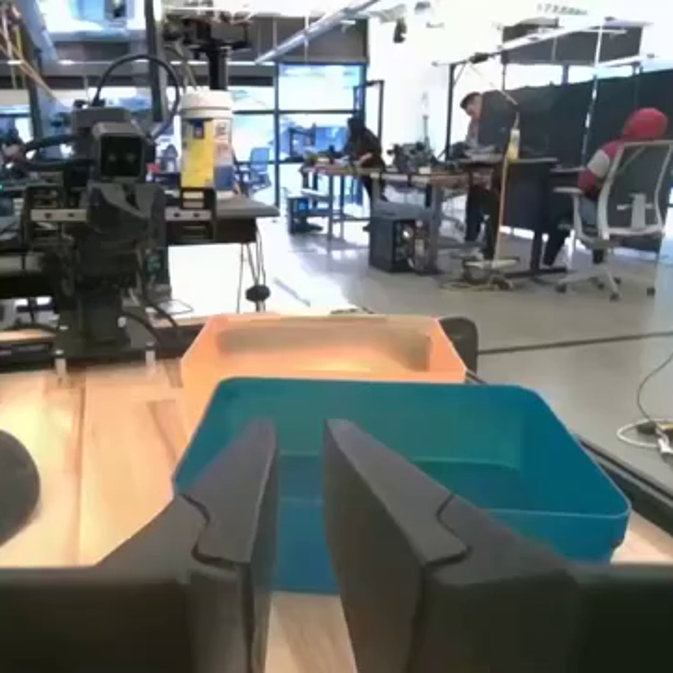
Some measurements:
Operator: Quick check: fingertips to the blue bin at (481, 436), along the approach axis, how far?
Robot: 33.0cm
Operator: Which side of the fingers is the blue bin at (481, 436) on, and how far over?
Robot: 17.4cm to the right
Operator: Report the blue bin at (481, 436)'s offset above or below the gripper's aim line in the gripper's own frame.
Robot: 18.7cm down
